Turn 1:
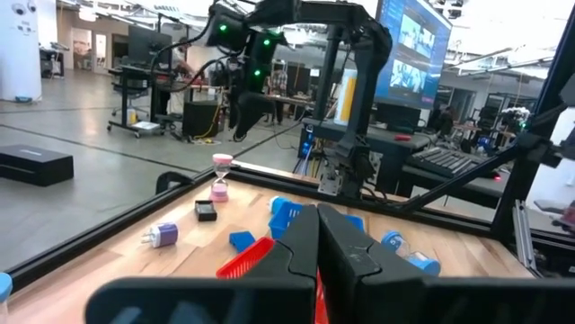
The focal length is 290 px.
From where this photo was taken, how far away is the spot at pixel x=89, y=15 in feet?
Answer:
16.3 feet
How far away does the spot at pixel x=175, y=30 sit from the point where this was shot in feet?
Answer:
15.9 feet
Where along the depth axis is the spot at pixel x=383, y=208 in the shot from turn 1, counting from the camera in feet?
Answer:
2.4 feet
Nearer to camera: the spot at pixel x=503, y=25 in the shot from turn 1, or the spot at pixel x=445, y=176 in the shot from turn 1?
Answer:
The spot at pixel x=445, y=176 in the shot from turn 1
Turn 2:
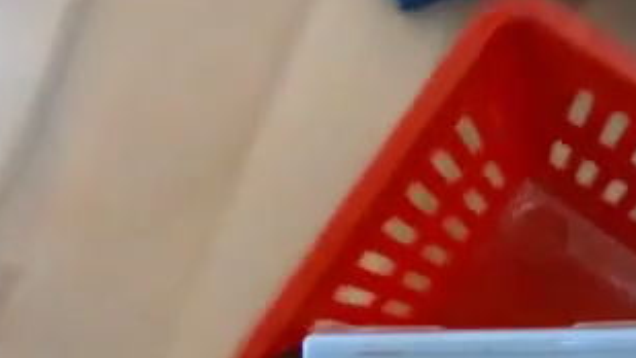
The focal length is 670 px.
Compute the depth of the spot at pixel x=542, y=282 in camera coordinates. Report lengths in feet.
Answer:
0.5 feet
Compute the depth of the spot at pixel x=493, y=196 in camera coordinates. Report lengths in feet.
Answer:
0.4 feet
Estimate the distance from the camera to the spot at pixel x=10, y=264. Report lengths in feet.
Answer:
0.6 feet
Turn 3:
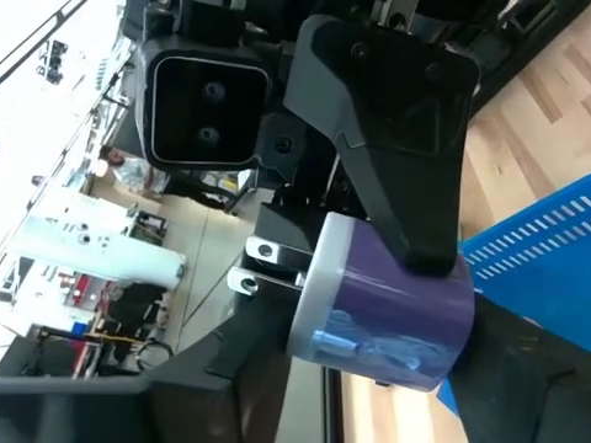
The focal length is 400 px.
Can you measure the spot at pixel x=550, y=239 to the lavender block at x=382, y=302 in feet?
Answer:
0.9 feet
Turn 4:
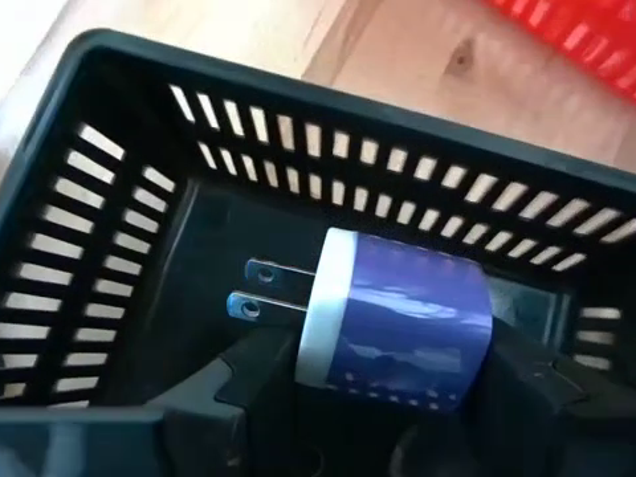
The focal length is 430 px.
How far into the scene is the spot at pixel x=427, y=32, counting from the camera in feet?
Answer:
0.5 feet
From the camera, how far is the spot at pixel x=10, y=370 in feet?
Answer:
0.3 feet
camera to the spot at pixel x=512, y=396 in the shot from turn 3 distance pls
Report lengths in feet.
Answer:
0.2 feet
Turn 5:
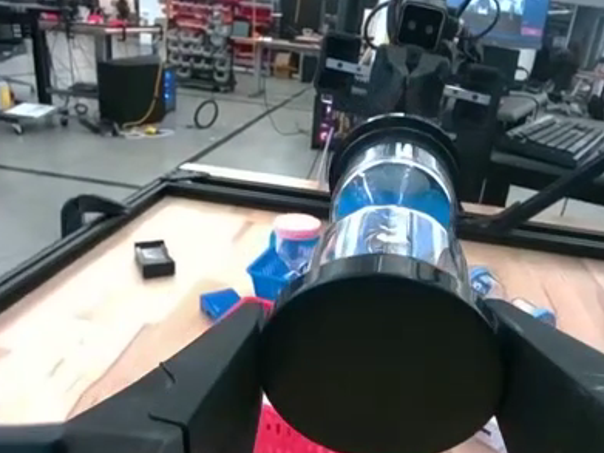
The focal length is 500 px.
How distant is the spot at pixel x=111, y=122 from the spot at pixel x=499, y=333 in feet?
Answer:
15.2 feet
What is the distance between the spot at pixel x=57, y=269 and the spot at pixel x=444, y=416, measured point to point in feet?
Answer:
1.8 feet
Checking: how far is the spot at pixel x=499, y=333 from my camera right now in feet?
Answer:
0.3 feet
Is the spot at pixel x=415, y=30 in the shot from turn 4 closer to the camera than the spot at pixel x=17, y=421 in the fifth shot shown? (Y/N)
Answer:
Y
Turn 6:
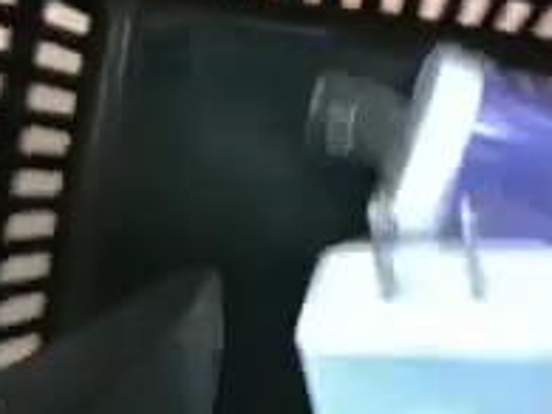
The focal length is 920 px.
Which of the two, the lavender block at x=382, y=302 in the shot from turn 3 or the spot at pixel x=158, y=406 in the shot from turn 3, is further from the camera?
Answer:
The lavender block at x=382, y=302 in the shot from turn 3
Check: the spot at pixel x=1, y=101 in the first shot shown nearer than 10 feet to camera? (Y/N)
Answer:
N
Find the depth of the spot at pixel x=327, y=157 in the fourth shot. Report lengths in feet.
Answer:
0.4 feet
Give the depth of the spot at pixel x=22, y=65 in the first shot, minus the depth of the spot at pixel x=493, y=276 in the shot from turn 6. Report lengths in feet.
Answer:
14.5 feet
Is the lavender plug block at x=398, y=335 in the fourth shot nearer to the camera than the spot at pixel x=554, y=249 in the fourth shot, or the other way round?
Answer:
The lavender plug block at x=398, y=335 in the fourth shot
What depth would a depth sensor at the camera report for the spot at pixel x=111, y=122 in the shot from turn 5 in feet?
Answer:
14.2 feet
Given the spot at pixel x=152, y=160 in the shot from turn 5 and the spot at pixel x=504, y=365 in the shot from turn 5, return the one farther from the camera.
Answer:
The spot at pixel x=152, y=160 in the shot from turn 5
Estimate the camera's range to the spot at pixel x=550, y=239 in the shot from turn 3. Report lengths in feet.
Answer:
1.0 feet
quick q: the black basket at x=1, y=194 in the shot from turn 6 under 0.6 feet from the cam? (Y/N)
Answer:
Y
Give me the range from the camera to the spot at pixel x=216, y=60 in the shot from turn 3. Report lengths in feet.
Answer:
0.4 feet
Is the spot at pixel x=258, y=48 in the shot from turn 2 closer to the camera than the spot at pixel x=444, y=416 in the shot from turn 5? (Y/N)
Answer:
N
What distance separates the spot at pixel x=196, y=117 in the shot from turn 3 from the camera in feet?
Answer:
0.5 feet
